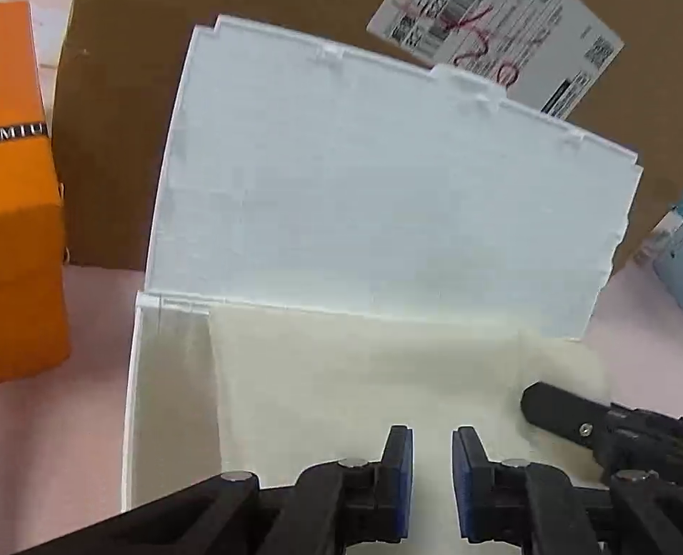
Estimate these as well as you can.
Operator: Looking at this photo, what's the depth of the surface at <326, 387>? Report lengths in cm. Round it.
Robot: I'd say 19 cm.
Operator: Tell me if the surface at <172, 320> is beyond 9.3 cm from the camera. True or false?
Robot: True
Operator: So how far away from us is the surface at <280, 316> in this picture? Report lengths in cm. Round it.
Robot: Close to 20 cm.
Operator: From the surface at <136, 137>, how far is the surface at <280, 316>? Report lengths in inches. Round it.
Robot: About 5 in.
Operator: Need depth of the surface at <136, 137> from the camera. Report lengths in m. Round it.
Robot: It's 0.25 m away.
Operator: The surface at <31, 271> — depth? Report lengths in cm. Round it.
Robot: It's about 20 cm away.
